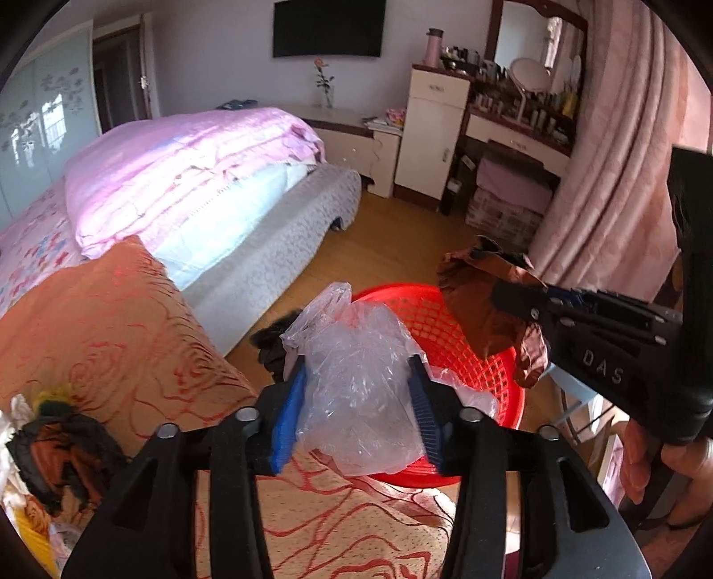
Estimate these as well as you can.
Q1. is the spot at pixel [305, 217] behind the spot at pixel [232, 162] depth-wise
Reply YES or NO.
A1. YES

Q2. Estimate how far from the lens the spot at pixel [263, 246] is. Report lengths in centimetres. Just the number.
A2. 77.4

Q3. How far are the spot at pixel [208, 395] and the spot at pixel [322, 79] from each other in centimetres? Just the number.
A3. 184.8

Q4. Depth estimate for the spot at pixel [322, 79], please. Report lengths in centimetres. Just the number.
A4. 131.8

